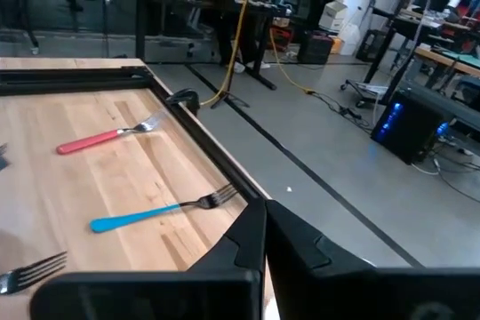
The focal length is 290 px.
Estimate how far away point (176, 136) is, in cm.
53.6
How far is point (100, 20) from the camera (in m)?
3.31
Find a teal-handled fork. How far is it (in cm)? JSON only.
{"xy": [103, 225], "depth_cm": 34.6}
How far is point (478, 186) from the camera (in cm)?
256.3
